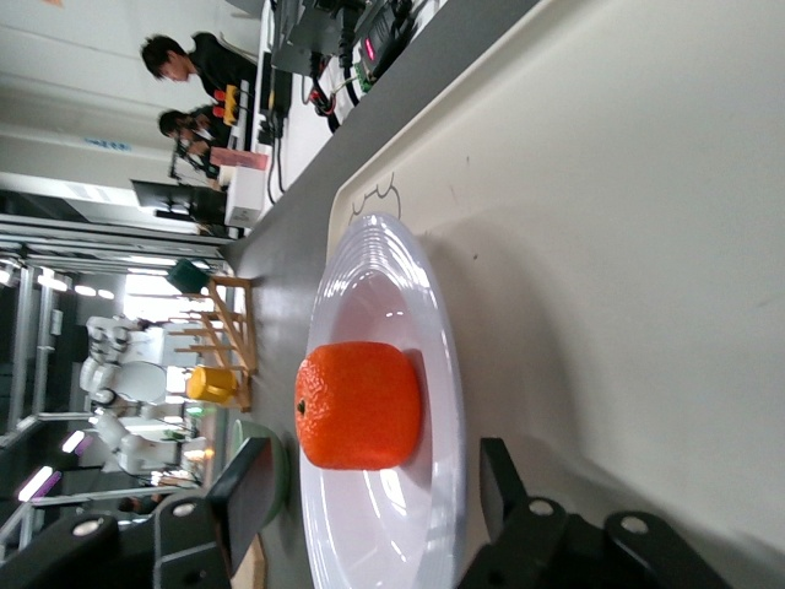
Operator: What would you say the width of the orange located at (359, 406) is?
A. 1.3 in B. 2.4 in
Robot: B
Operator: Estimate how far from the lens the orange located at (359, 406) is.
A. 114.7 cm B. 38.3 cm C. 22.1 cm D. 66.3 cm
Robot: C
